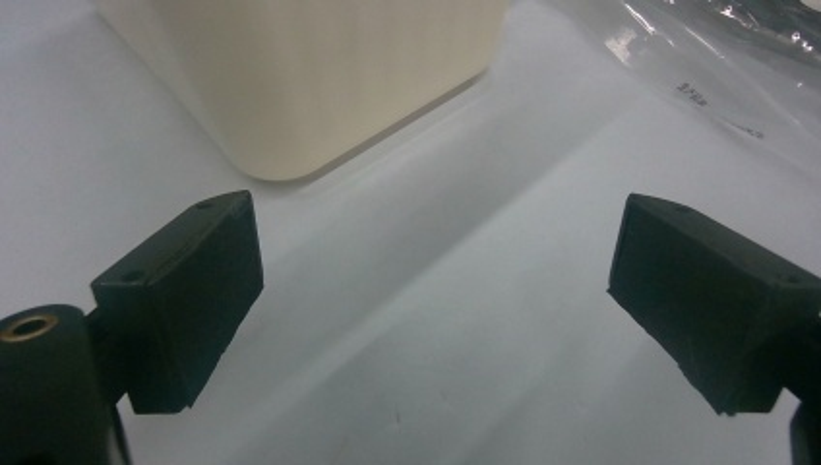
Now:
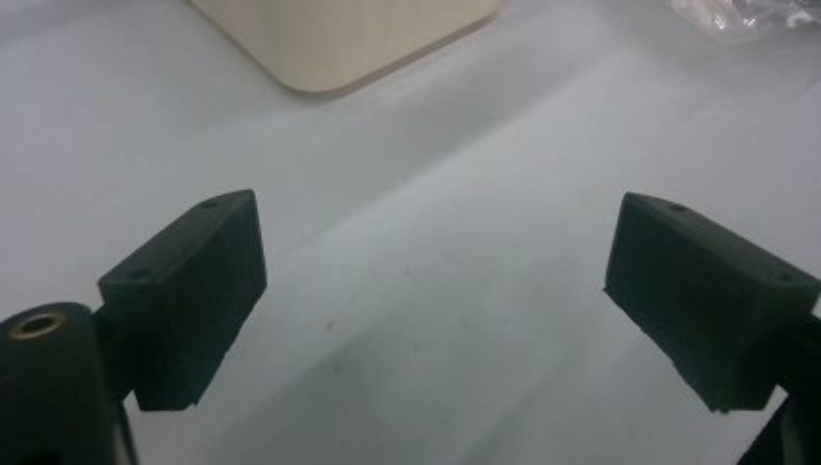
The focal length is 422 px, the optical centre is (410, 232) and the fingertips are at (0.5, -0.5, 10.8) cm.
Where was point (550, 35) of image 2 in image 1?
[552, 89]
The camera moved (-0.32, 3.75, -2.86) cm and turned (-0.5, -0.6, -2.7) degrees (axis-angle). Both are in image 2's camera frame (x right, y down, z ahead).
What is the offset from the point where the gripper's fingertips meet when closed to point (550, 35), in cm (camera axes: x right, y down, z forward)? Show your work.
In image 1: (552, 89)
Lens distortion: small
Corrected for the turn = (552, 89) rotated by (0.5, 0.6, 2.7) degrees = (564, 91)
Parallax in y = 91 - 35 = 56 px
Pixels from centre = 91 - 232 = -141 px
Depth = (focal length · move down - pixels from centre · move ahead) / parallax = (422 · 3.75 - (-141) · (-2.86)) / 56 = (1582.5 - 403.26) / 56 = 1179.24 / 56 = 21.1 cm
Right of the camera = (x - centre x) · depth / focal length = (550 - 410) · 21.1 / 422 = 7.0 cm
Down from the camera = (y - centre y) · depth / focal length = (35 - 232) · 21.1 / 422 = -9.9 cm
Offset = (right, down, depth) - fingertips = (7.0, -9.9, 21.1) - (0.5, -0.5, 10.8) = (6.5, -9.4, 10.3) cm
Between the fingers? no
